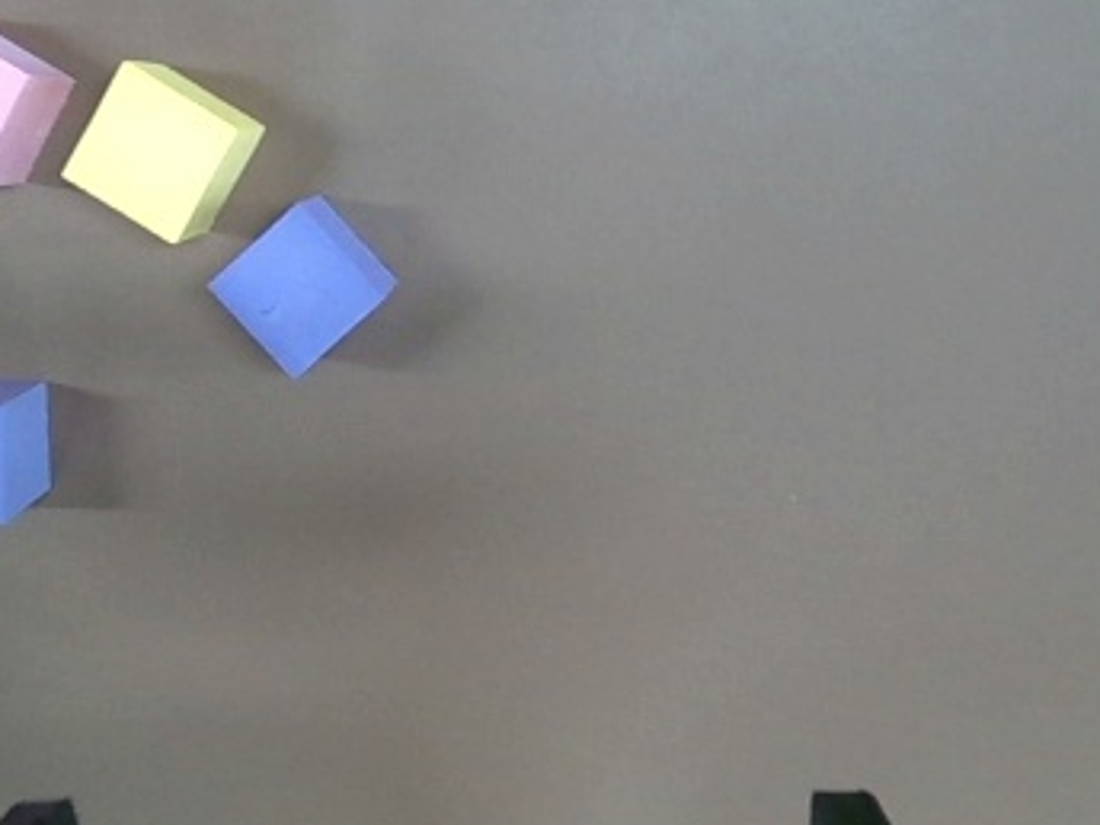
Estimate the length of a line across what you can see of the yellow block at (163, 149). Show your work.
Physical span ~ 6.7 cm
Opposite edges: (125, 212), (200, 89)
Span in pixels = sqrt((200 - 125)**2 + (212 - 89)**2) = 144 px
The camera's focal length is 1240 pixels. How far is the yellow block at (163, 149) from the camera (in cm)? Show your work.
Distance = focal length * physical span / span in pixels = 1240 * 6.7 / 144 = 57.7 cm
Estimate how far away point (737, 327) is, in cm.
64.0
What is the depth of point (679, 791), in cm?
69.3
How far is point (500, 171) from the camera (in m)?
0.626
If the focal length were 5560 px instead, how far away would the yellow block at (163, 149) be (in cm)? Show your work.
Distance = focal length * physical span / span in pixels = 5560 * 6.7 / 144 = 258.7 cm
